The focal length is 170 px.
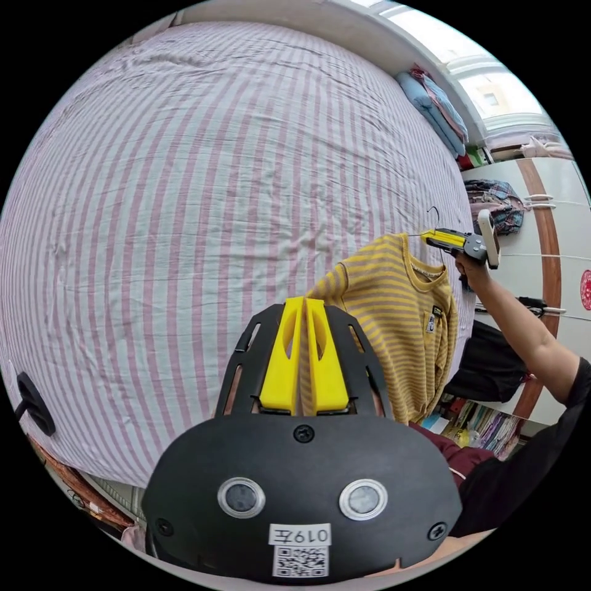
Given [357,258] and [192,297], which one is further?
[357,258]

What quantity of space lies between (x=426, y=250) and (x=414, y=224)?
0.087m

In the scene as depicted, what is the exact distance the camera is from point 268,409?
2.39 inches

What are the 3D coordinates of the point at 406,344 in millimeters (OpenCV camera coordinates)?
(256, 104, 354)

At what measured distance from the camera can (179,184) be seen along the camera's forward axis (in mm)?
161

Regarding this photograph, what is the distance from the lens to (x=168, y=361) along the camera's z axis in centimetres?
17.6

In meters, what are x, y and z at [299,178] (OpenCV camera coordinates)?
(0.002, -0.189, 0.233)

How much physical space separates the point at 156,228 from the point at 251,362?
208 millimetres

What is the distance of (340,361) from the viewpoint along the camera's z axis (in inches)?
3.02

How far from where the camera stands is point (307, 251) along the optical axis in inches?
9.84

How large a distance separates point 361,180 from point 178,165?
321mm

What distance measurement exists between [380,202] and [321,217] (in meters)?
0.162

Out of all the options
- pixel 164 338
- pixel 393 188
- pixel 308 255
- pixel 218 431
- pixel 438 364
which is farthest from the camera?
pixel 438 364

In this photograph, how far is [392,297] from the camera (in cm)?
31.5

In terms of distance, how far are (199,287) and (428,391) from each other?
2.276 ft

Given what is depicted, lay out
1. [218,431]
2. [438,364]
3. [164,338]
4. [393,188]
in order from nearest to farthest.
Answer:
[218,431]
[164,338]
[393,188]
[438,364]

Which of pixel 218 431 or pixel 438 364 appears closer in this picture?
pixel 218 431

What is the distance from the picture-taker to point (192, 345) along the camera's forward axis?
0.189 m

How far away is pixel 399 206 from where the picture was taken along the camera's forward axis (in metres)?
0.330

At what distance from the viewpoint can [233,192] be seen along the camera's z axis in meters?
0.195

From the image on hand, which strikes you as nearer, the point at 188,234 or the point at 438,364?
the point at 188,234

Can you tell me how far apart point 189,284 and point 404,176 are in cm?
53.6

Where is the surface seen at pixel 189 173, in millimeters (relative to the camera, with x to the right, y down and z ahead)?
(-144, -166, 164)
